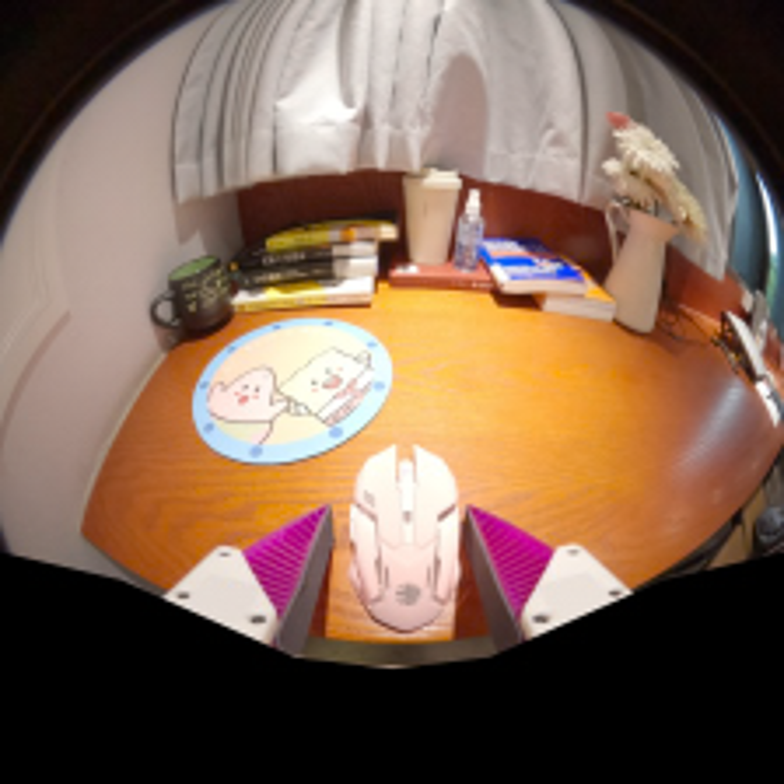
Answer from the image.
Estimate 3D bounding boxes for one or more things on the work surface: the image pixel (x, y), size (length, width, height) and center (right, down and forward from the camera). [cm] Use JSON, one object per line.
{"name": "pink computer mouse", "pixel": [404, 516], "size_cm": [12.2, 6.5, 4.1], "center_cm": [0.7, 8.8, 17.4]}

